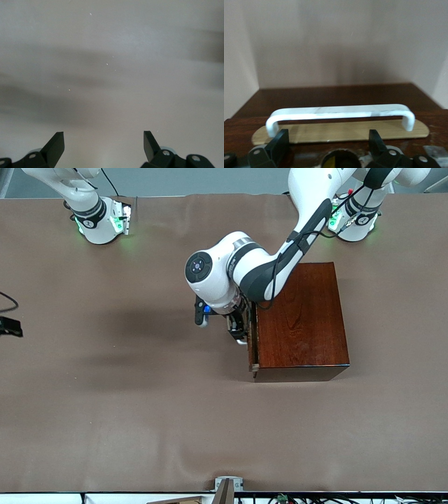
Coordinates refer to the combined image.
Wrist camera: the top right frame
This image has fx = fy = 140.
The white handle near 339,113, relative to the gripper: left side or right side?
Right
